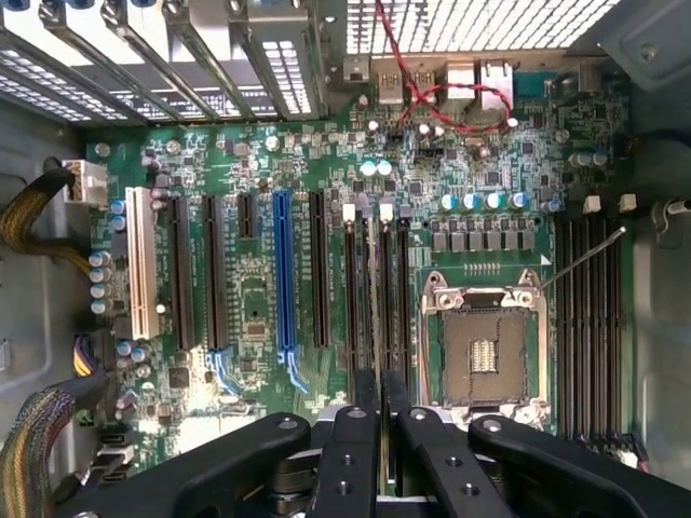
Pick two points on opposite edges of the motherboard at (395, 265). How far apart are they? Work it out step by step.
True size ~ 32.0 cm
Edge pixels: (91, 290), (631, 246)
Size in pixels = sqrt((631 - 91)**2 + (290 - 246)**2) = 542 px
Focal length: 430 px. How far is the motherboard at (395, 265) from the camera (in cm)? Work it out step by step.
Distance = focal length * true size / size in pixels = 430 * 32.0 / 542 = 25.4 cm
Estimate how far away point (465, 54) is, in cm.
21.5
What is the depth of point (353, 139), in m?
0.251
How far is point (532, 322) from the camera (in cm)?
25.5
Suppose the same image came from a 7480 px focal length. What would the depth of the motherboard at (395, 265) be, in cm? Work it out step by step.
Distance = focal length * true size / size in pixels = 7480 * 32.0 / 542 = 441.6 cm
